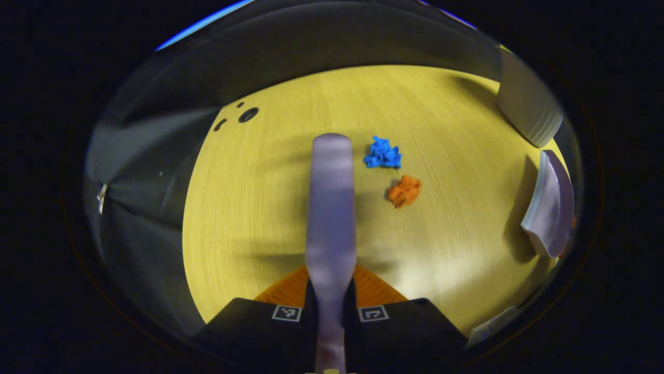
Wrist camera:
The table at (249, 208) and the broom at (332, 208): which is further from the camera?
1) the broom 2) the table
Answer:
2)
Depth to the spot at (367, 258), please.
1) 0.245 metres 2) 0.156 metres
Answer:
2)
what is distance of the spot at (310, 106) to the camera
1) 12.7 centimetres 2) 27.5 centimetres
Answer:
2)
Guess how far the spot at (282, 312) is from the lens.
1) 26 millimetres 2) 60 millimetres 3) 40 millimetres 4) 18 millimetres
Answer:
2)
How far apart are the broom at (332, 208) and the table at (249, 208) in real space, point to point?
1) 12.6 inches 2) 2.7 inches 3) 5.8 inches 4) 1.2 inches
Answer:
3)
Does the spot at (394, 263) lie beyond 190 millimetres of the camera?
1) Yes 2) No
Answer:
2)
